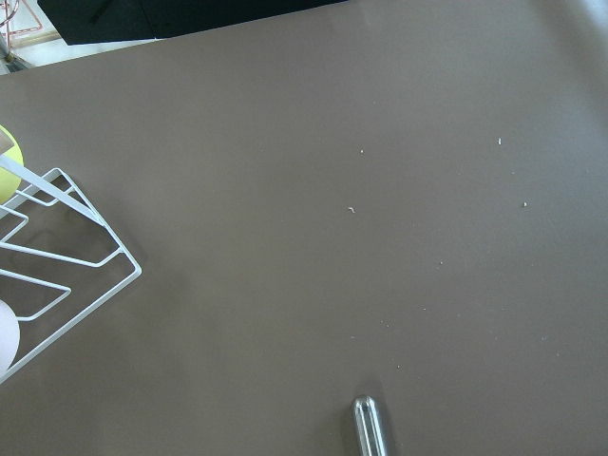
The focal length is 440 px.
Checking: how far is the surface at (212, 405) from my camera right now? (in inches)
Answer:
15.5in.
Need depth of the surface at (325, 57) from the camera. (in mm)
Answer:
481mm.
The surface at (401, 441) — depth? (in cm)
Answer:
39.4cm.
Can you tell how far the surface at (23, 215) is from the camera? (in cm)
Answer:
40.4cm.
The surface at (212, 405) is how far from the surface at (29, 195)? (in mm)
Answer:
262mm.
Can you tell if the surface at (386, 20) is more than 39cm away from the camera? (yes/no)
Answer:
Yes.
